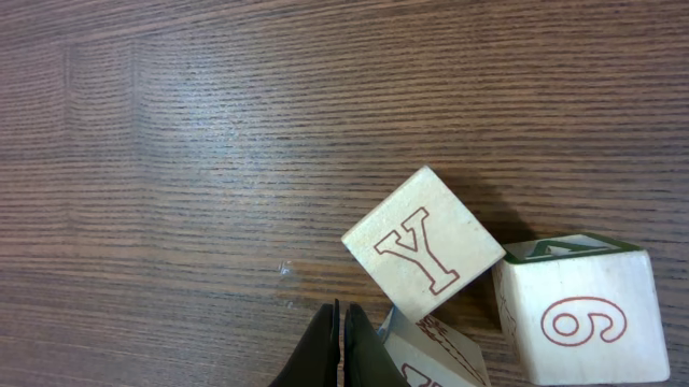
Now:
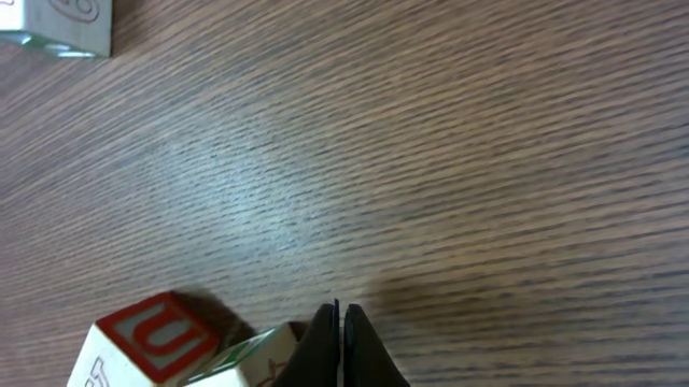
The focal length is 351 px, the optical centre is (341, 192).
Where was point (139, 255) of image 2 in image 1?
[395, 120]
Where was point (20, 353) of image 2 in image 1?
[167, 199]
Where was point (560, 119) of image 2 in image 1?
out of view
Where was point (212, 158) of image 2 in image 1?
[546, 34]
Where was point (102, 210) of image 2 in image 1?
[357, 57]
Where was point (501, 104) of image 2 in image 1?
out of view
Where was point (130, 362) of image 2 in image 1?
[475, 221]
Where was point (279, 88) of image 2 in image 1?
out of view
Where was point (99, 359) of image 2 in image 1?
[422, 210]
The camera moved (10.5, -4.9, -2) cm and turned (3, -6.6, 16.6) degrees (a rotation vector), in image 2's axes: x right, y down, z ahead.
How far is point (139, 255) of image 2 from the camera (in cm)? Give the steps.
Match in image 1: (395, 120)
Lens distortion: small
Without the rotation = (395, 120) rotated by (-3, 6.6, -16.6) degrees = (415, 119)
Shift in x = 415 - 139 = 276 px
Pixels from centre = 415 - 341 = 74 px
Depth = (focal length · move right - pixels from centre · move ahead) / shift = (351 · 10.5 - 74 · (-2)) / 276 = (3685.5 - (-148)) / 276 = 3833.5 / 276 = 13.9 cm
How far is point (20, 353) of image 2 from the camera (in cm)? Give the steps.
Match in image 1: (167, 199)
Lens distortion: small
Without the rotation = (167, 199) rotated by (-3, 6.6, -16.6) degrees = (225, 258)
Shift in x = 225 - 20 = 205 px
Pixels from centre = 225 - 341 = -116 px
Depth = (focal length · move right - pixels from centre · move ahead) / shift = (351 · 10.5 - (-116) · (-2)) / 205 = (3685.5 - 232) / 205 = 3453.5 / 205 = 16.8 cm
